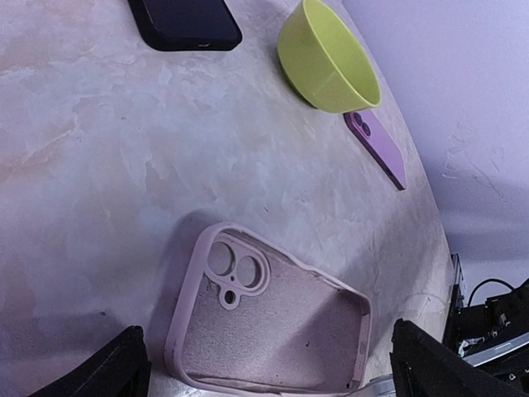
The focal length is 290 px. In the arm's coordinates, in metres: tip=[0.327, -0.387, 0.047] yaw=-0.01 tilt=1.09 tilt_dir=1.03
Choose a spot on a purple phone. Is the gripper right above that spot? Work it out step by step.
Purple phone: at (364, 124)
Going straight down, the gripper lands at: (209, 338)
Offset right in the picture ≈ 0.180 m
Offset up in the picture ≈ 0.208 m
Picture right, in the arm's axes = (cos(yaw), sin(yaw)) = (cos(-0.01), sin(-0.01)) = (1.000, -0.010)
Picture up, in the arm's axes = (-sin(yaw), cos(yaw)) = (0.010, 1.000)
Move = offset right × picture right + offset up × picture up = 0.180 × (1.000, -0.010) + 0.208 × (0.010, 1.000) = (0.182, 0.206) m
Goal = tip + move = (0.327, -0.387) + (0.182, 0.206) = (0.509, -0.181) m
Distance to move = √(0.182² + 0.206²) = 0.275 m
Lined up (within 0.02 m)? 0.275 ≥ 0.02, so no
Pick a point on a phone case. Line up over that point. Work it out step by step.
Phone case: at (265, 324)
Going straight down, the gripper lands at: (209, 338)
Offset right in the picture ≈ 0.035 m
Offset up in the picture ≈ 0.006 m
Picture right, in the arm's axes = (cos(yaw), sin(yaw)) = (cos(-0.01), sin(-0.01)) = (1.000, -0.010)
Picture up, in the arm's axes = (-sin(yaw), cos(yaw)) = (0.010, 1.000)
Move = offset right × picture right + offset up × picture up = 0.035 × (1.000, -0.010) + 0.006 × (0.010, 1.000) = (0.035, 0.006) m
Goal = tip + move = (0.327, -0.387) + (0.035, 0.006) = (0.362, -0.381) m
Distance to move = √(0.035² + 0.006²) = 0.036 m
Lined up before moving (within 0.02 m)? 0.036 ≥ 0.02, so no
